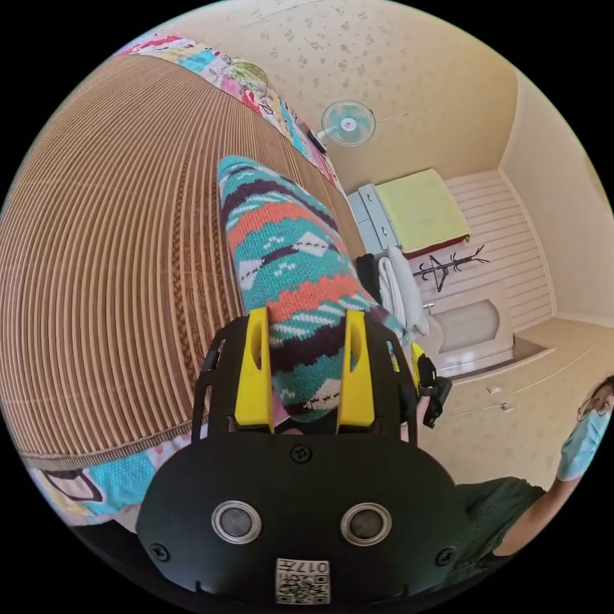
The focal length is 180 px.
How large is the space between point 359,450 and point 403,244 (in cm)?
262.5

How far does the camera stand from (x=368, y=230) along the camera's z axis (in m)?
2.21

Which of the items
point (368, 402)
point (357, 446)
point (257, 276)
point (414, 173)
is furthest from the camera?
point (414, 173)

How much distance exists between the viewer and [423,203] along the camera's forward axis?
1.92 meters

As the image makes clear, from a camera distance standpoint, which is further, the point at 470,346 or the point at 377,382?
the point at 470,346

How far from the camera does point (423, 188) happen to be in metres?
1.87

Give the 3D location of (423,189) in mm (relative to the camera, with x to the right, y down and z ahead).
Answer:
(1587, -1738, 1870)

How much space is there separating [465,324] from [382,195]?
236.9 centimetres

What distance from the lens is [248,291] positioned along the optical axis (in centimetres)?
12.6

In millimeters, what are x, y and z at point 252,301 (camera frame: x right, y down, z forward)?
(-41, -9, 124)

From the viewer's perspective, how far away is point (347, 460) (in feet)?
0.14

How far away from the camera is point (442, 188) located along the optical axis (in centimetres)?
174.3

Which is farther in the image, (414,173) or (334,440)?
(414,173)

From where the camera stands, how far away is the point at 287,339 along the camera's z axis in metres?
0.11

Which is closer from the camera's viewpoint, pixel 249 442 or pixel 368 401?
pixel 249 442

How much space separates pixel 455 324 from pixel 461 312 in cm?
22.2

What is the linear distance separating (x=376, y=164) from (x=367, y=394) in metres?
2.67

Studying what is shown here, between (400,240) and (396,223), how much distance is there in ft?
0.91

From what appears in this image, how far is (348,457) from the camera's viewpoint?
1.75 inches

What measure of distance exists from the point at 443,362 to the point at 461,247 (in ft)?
6.10

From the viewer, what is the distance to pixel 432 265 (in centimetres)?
227.6

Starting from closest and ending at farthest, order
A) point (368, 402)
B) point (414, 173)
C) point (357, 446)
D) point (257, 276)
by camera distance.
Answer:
point (357, 446) → point (368, 402) → point (257, 276) → point (414, 173)

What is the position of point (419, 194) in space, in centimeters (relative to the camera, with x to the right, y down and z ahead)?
(152.6, -166.7, 190.9)
